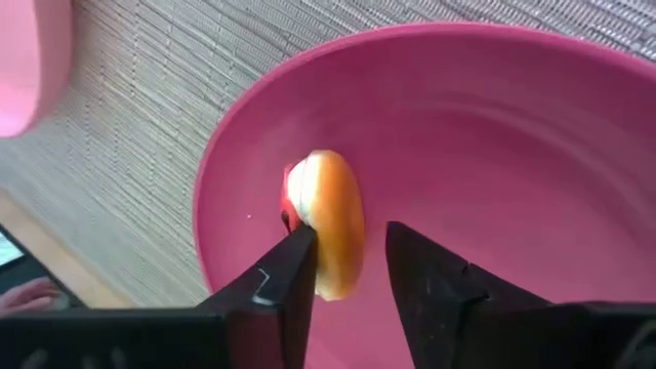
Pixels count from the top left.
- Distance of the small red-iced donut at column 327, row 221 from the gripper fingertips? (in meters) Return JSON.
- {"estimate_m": 0.019}
